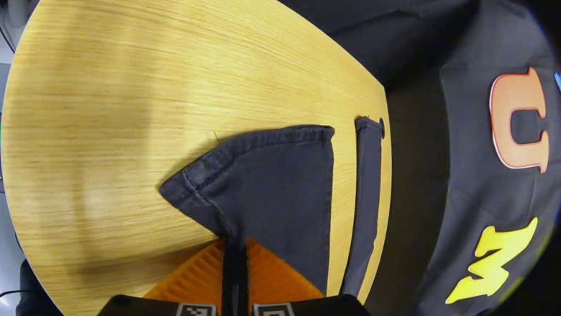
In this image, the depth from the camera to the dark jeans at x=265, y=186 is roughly 16.0cm.
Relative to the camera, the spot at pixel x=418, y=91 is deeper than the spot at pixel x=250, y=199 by 40.4cm.
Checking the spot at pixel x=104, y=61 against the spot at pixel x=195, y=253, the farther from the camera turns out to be the spot at pixel x=195, y=253.
